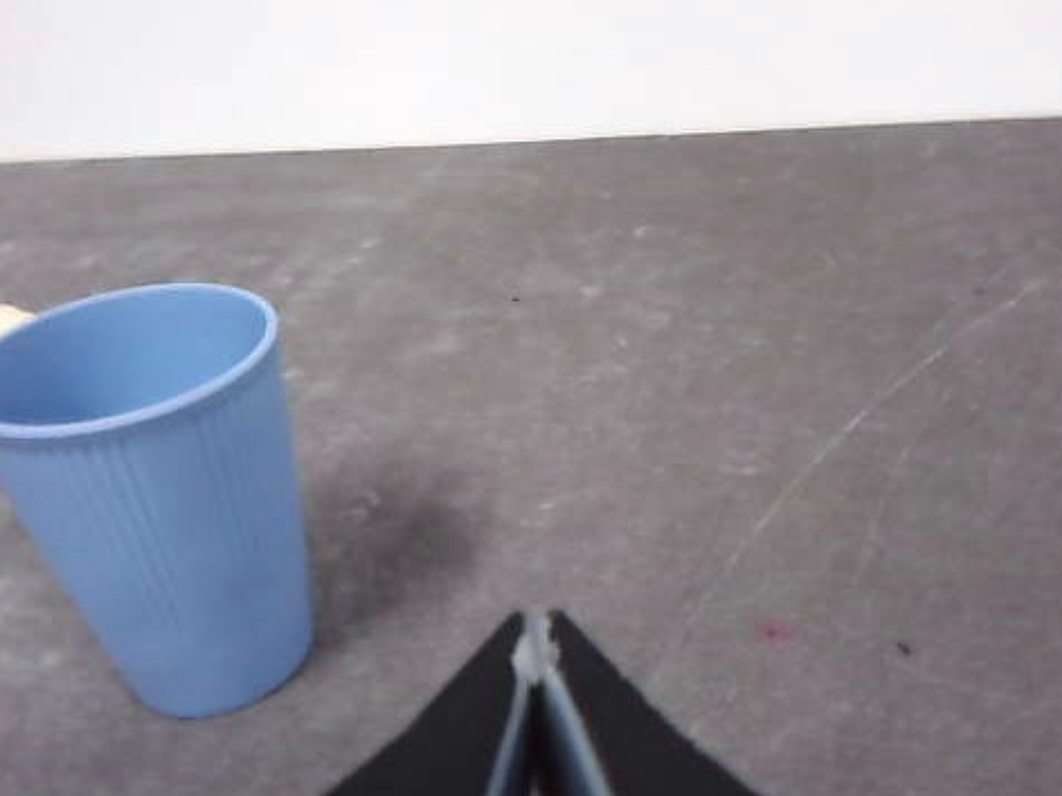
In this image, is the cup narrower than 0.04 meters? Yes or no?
No
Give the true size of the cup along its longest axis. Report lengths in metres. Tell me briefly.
Somewhere around 0.121 meters.
